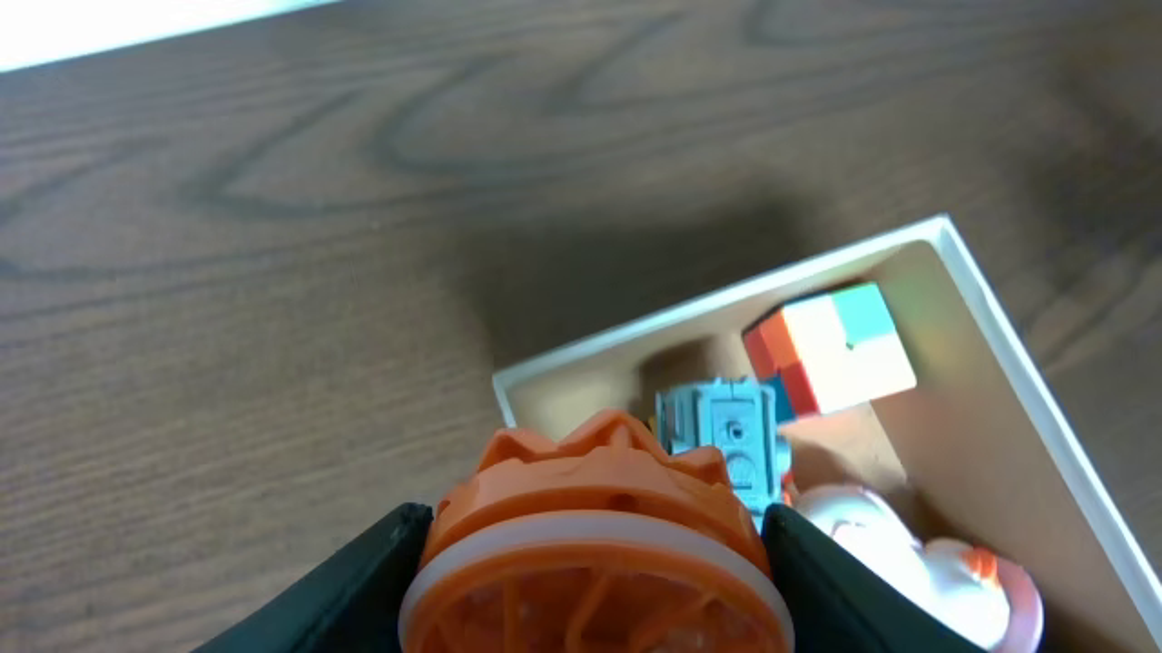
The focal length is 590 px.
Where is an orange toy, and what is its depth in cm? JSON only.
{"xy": [594, 555], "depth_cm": 6.9}
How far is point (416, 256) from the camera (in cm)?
30.7
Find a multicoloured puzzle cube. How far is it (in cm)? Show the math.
Pixel: (825, 347)
Opposite edges: (809, 299), (845, 407)
Span in the image = √((845 − 809)² + (407 − 299)²) = 114 px
Real span ≈ 5.0 cm
Distance = focal length × real span ÷ span in the image = 590 × 5.0 ÷ 114 = 25.9 cm
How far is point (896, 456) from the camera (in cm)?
30.2
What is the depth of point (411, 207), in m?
0.31
